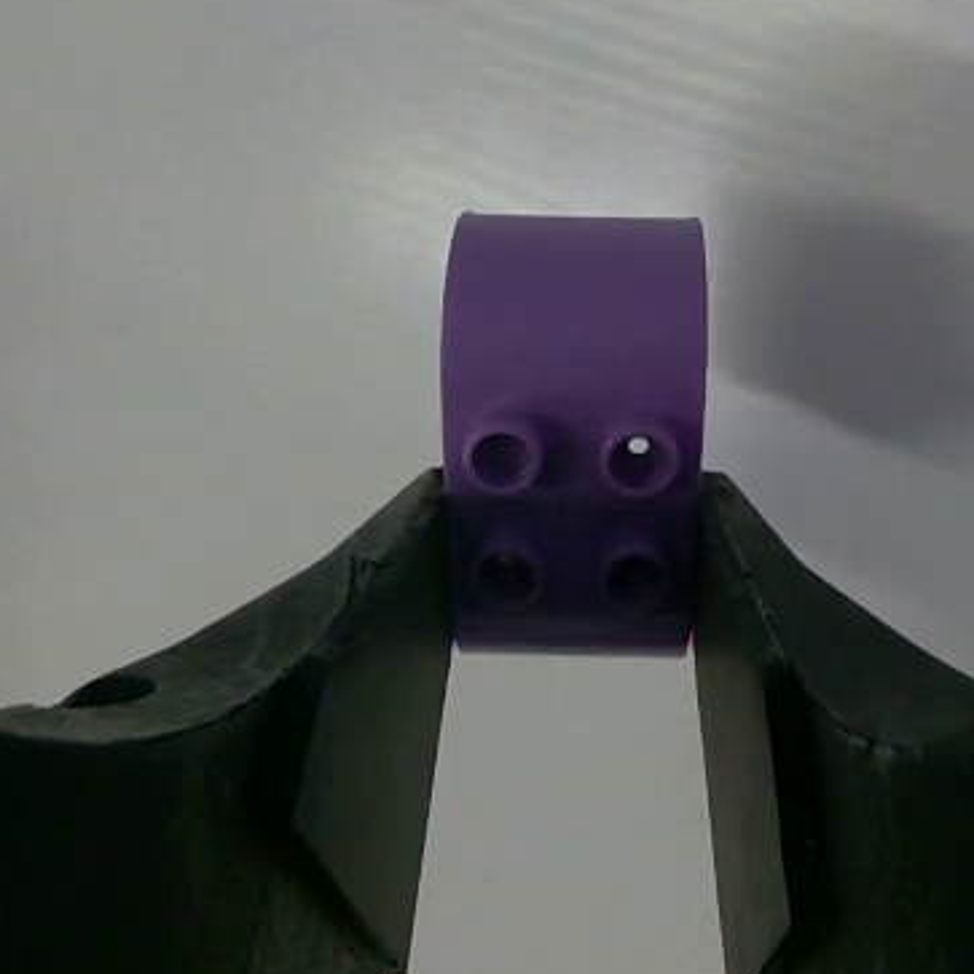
1. Can you tell whether the purple lego @ (570, 328) is broader than 5.4 centimetres?
no
2. which one is more distant the white table @ (138, 46) or the purple lego @ (570, 328)
the white table
3. What's the end-to-end length of the purple lego @ (570, 328)? Roughly is fine.
6 centimetres
